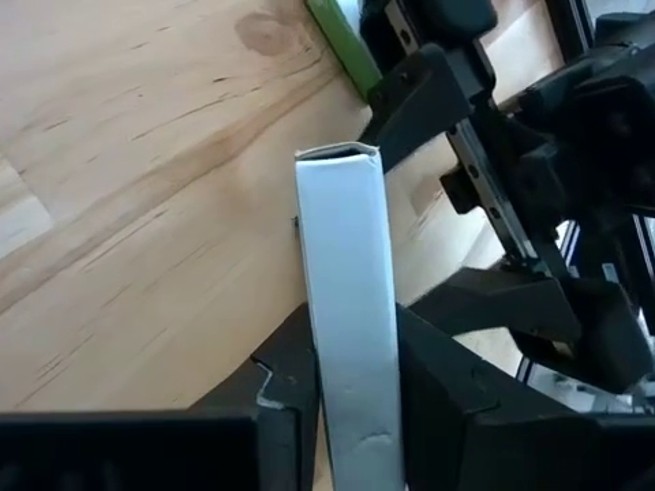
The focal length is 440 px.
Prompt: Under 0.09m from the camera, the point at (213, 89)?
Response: No.

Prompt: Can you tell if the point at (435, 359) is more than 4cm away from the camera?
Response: Yes.

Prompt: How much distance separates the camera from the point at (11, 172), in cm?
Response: 11.0cm.

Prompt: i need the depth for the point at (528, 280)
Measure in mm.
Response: 176mm.

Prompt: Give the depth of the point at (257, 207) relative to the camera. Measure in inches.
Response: 6.5in.

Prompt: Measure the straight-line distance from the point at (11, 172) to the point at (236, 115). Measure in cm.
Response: 7.7cm.

